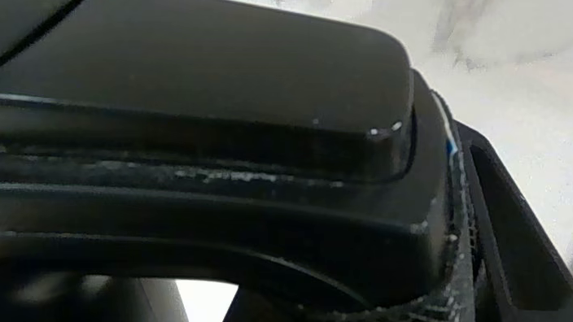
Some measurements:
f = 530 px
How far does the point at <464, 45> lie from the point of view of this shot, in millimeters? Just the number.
300
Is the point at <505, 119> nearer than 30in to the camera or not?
yep
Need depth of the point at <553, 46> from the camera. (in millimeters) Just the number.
273
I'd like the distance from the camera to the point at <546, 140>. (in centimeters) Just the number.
29.9
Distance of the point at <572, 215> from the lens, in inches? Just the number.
12.4
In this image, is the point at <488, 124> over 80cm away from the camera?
nope
